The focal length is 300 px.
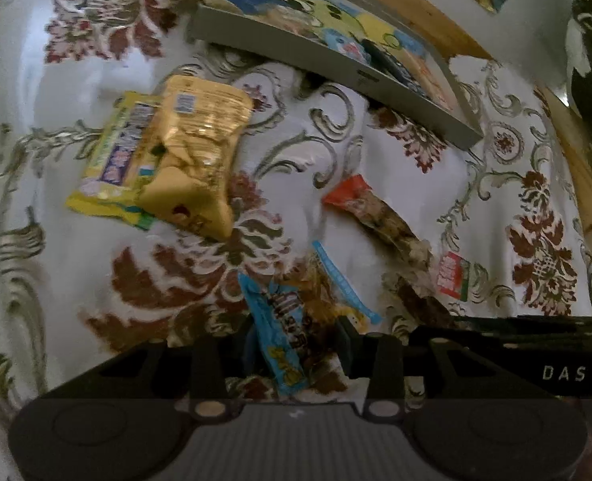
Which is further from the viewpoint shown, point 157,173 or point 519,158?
point 519,158

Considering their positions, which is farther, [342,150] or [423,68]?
[423,68]

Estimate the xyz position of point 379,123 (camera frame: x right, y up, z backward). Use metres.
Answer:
(0.085, 0.120, -0.278)

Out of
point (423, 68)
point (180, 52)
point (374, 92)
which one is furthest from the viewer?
point (423, 68)

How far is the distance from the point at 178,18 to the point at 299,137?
7.16 inches

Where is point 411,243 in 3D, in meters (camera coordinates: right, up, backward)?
(0.098, -0.002, -0.239)

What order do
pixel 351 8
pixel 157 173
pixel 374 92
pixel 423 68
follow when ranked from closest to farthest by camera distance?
pixel 157 173 → pixel 374 92 → pixel 423 68 → pixel 351 8

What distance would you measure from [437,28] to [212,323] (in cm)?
58.7

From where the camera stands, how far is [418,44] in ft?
1.348

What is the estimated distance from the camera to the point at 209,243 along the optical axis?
0.189 metres

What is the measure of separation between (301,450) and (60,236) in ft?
0.537

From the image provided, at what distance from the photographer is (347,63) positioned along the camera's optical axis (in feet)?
0.773

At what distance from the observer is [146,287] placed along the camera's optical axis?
0.147m

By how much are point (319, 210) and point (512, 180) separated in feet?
0.917

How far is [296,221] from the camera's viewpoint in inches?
8.75

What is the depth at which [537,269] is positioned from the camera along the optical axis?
272 mm

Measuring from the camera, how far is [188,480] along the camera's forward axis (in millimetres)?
35

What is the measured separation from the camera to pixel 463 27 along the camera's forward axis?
0.430 meters

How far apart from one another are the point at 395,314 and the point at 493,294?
13.3 cm

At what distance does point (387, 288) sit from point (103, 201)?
0.210 meters

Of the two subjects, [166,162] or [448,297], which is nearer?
[166,162]

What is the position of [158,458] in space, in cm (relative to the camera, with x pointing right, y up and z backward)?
(-2.6, -4.0, -3.9)

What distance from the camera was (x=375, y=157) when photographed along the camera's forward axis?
0.895 feet
